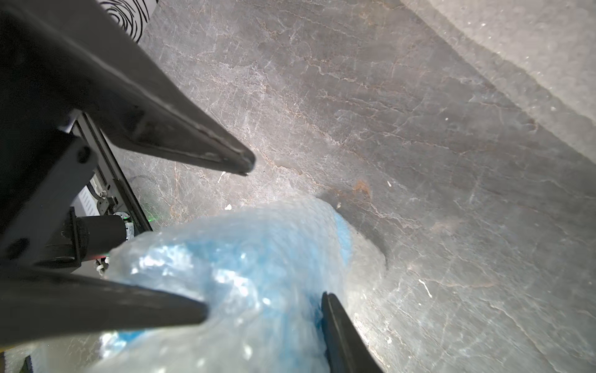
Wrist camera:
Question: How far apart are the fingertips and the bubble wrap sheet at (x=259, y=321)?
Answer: approximately 3.7 centimetres

